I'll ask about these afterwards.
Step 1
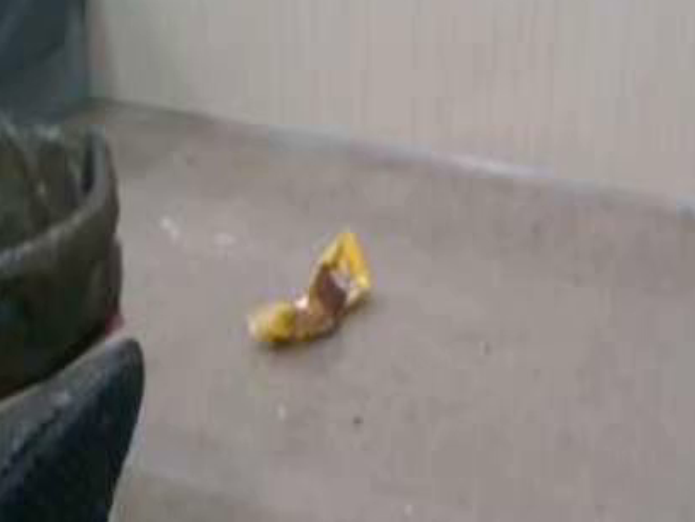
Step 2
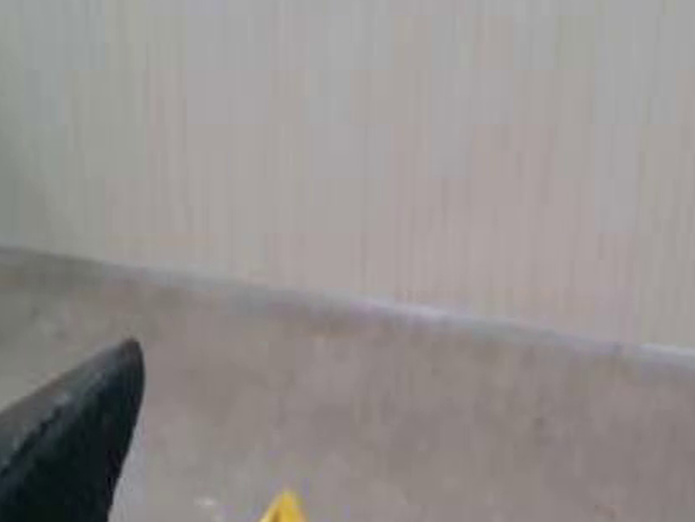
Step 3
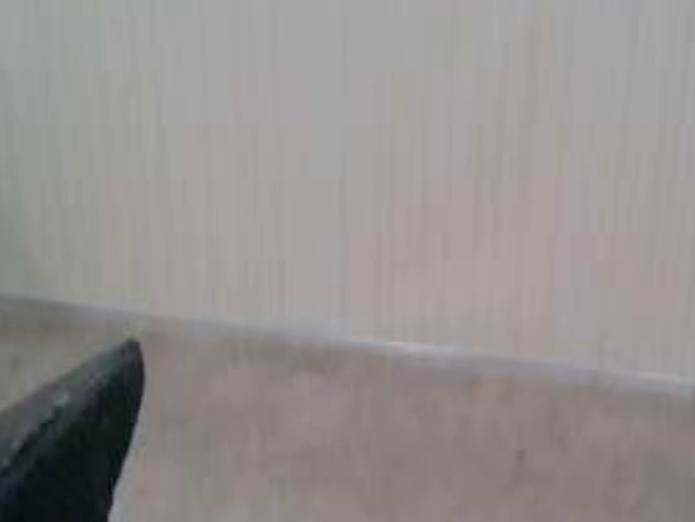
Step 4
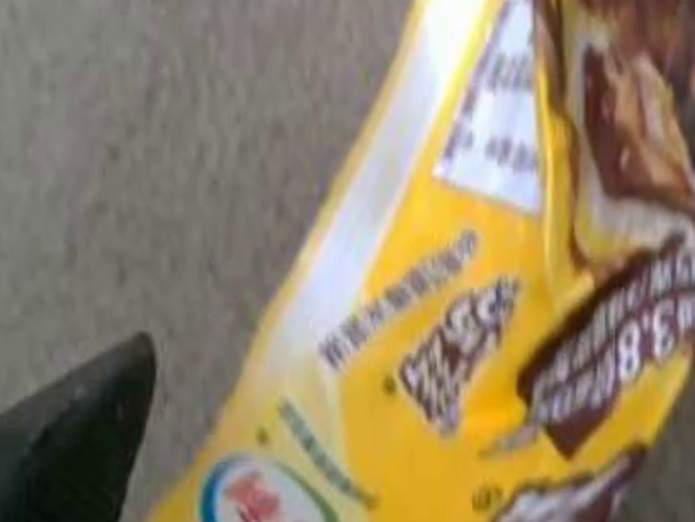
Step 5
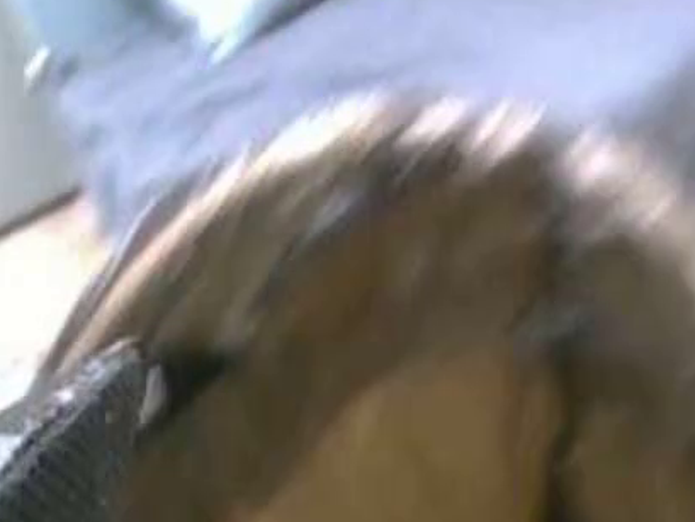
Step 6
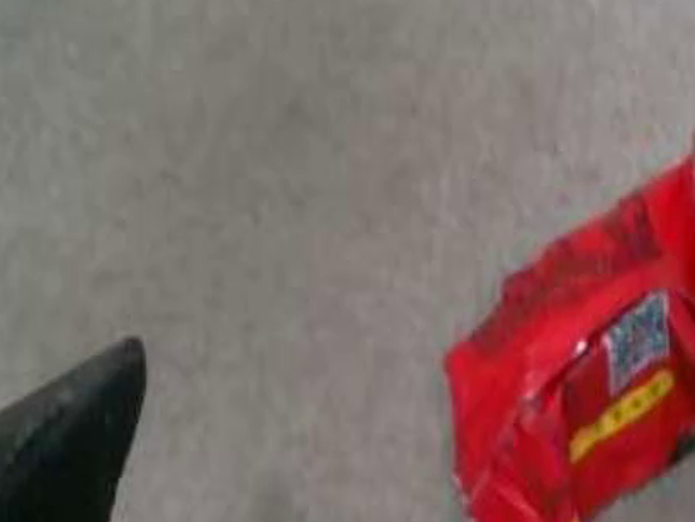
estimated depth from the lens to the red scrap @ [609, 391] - 14.3 centimeters.
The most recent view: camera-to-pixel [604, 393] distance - 14.3 centimeters.
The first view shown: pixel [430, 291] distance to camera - 110.7 centimeters.
